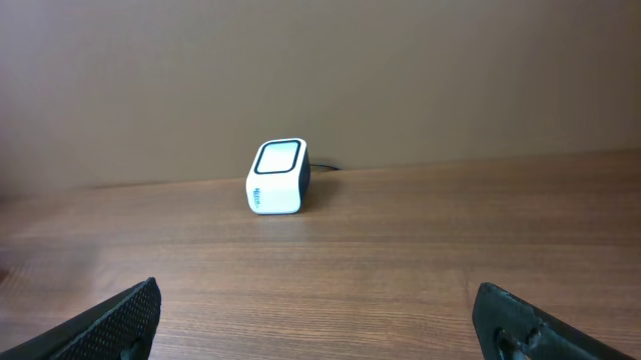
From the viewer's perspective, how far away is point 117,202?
0.686 meters

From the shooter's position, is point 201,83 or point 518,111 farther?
point 201,83

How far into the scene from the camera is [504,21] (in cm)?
48.0

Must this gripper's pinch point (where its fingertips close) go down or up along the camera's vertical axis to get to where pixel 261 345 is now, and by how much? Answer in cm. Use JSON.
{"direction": "down", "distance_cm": 12.2}

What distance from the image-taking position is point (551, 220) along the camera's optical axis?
400 millimetres

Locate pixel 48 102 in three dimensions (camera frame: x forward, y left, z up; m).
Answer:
(0.701, 0.586, 0.167)

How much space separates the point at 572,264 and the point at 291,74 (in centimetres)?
47.9

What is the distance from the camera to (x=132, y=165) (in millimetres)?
737

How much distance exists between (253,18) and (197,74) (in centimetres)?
15.3

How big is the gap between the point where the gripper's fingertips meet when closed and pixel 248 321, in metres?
0.274

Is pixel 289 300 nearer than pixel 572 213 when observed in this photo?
Yes

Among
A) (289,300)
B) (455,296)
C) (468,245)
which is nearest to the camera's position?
(455,296)

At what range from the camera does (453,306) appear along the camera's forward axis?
0.309m

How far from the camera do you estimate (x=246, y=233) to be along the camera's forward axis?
0.492 meters

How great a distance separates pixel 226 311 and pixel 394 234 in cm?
22.5

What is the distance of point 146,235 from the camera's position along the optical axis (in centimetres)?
53.8

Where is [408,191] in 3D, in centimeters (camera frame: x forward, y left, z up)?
(52.4, -14.6, -2.0)

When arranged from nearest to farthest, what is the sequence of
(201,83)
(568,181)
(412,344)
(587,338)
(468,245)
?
(587,338) < (412,344) < (468,245) < (568,181) < (201,83)

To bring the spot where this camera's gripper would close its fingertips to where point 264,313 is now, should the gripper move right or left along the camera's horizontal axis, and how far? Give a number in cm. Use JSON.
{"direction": "left", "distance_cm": 5.5}

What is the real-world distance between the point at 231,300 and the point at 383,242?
0.196 meters

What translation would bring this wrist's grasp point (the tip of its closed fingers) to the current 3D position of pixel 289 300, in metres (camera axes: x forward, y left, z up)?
(0.258, 0.030, -0.097)

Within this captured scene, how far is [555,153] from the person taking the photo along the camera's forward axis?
553 millimetres

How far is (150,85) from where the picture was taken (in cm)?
63.7

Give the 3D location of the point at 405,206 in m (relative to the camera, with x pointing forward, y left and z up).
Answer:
(0.485, -0.131, -0.041)

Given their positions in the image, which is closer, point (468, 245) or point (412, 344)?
point (412, 344)

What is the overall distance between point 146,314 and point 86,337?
2.3 centimetres

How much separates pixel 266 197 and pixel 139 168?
0.397 metres
